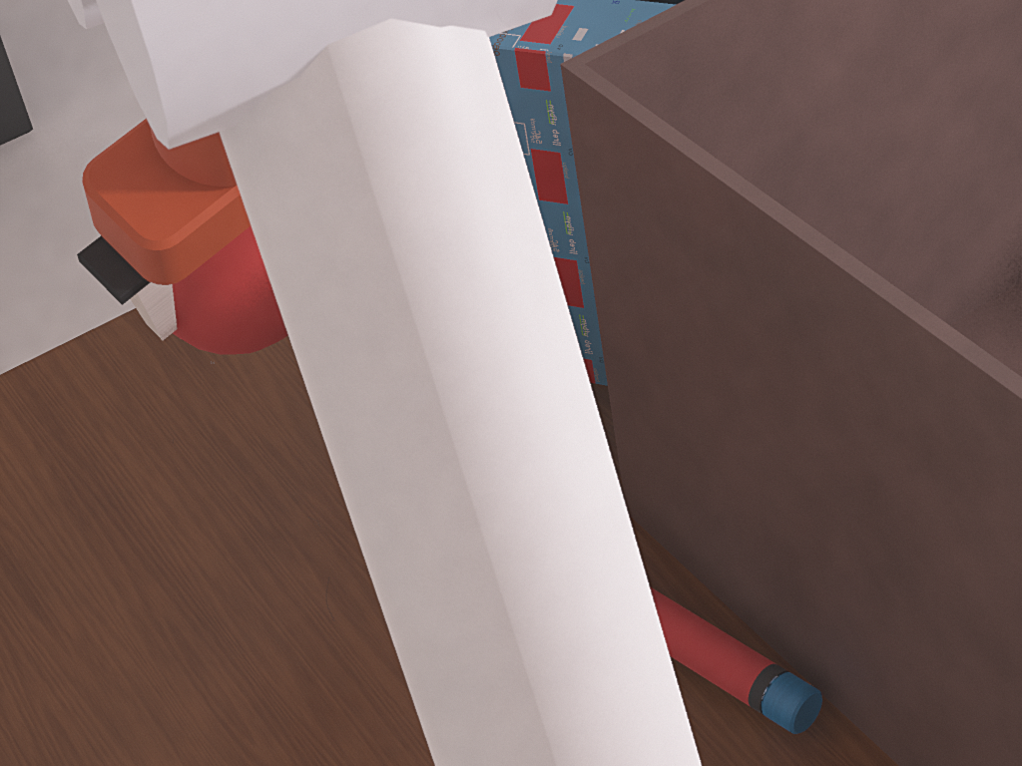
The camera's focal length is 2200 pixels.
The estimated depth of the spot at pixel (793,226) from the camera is 26.1 in.
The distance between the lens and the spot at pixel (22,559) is 36.1 in.
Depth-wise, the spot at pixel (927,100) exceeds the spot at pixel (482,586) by 15.3 in.
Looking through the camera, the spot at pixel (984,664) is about 27.1 in away.
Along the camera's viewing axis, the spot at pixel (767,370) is 28.3 in out.
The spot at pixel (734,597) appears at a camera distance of 32.9 in.
